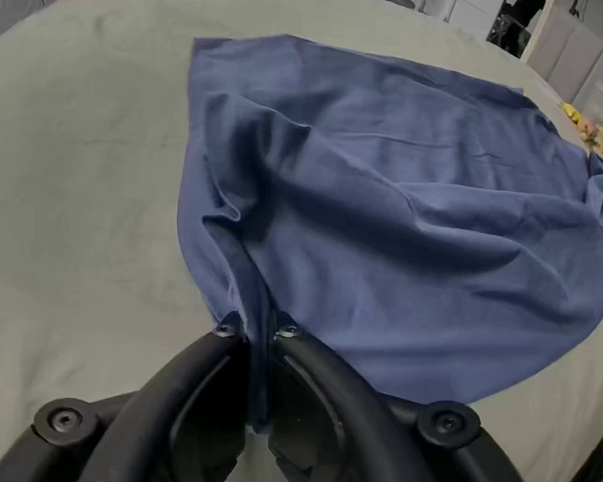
Estimate the distance from the camera to the spot at pixel (x=323, y=265). I need it in millimetres. Digits only.

137

The spot at pixel (x=323, y=265) and the spot at pixel (x=88, y=390): distance (millimetres)? Digits only.

126

how far away is the spot at pixel (x=162, y=98) from the camera in this shot
I need it in millimetres. Digits only.

155

Depth to the spot at pixel (x=88, y=390), please. I need it in millimetres. Digits only.

75

